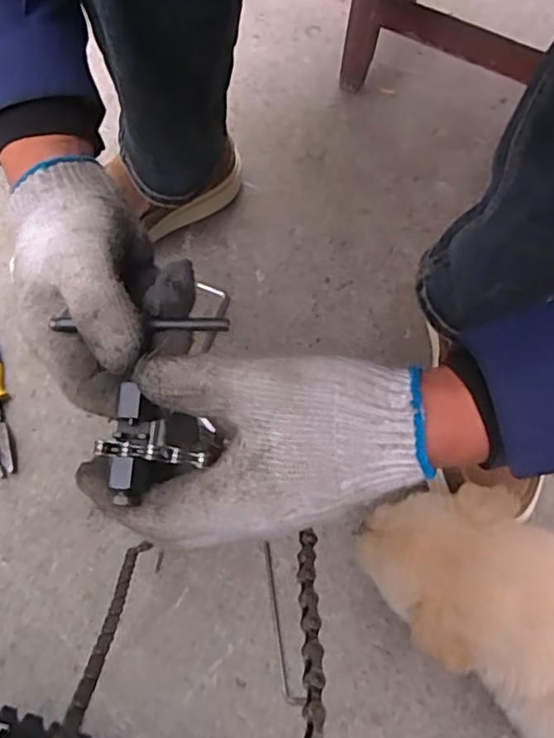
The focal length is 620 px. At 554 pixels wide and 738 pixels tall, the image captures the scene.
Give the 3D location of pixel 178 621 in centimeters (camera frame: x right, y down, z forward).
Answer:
(-9.0, 21.9, 56.9)

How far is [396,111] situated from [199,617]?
0.597 meters

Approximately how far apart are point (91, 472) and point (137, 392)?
4.9 centimetres

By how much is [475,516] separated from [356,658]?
17.8 cm

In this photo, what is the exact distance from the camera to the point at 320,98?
737mm

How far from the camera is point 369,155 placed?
0.722 metres

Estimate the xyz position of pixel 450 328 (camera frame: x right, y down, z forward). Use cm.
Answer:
(13.1, -3.4, 50.1)

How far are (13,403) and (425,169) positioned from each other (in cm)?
52.4

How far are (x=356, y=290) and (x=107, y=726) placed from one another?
18.08 inches

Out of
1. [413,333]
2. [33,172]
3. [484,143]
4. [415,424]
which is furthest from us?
[484,143]

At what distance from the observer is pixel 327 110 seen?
2.405 feet

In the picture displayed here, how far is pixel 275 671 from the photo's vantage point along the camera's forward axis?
1.813ft

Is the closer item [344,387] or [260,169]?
[344,387]

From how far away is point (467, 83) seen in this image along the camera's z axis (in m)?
0.764

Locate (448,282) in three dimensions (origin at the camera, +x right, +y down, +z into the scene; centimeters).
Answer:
(12.5, -6.8, 47.9)

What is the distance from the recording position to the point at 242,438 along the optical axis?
298 millimetres

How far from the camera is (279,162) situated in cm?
70.9

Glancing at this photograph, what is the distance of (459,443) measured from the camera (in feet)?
0.995

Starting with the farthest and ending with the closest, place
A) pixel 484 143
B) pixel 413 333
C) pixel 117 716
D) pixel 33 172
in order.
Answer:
pixel 484 143 > pixel 413 333 > pixel 117 716 > pixel 33 172

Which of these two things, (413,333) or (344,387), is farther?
(413,333)

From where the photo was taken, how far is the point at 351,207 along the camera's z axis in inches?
27.54

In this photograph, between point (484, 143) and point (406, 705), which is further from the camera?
point (484, 143)

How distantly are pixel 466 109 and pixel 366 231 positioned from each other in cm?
21.3
